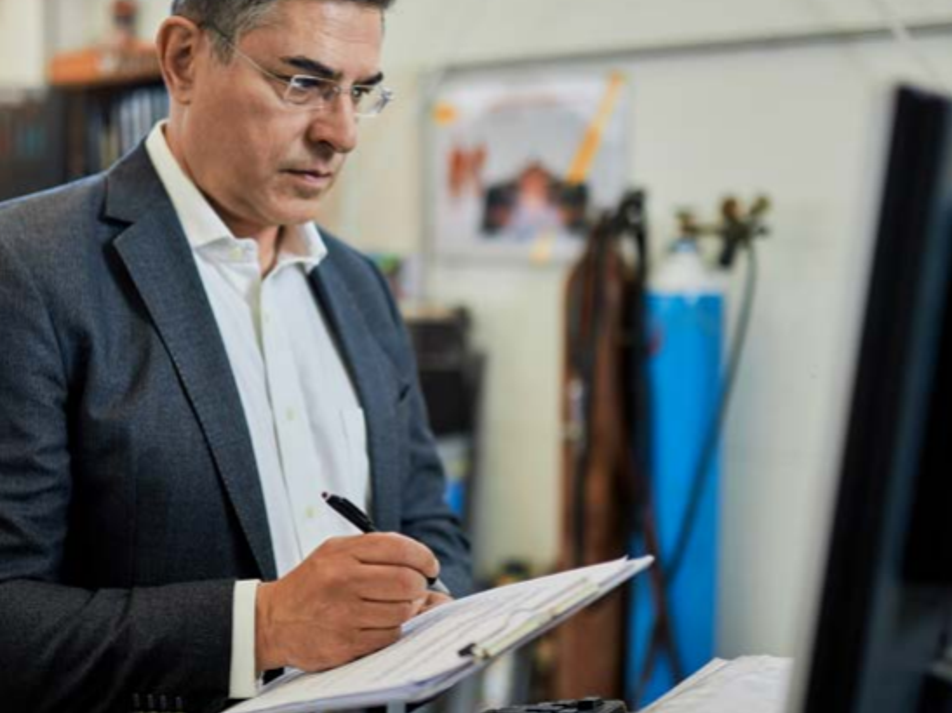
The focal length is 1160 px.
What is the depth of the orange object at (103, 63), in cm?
366.0
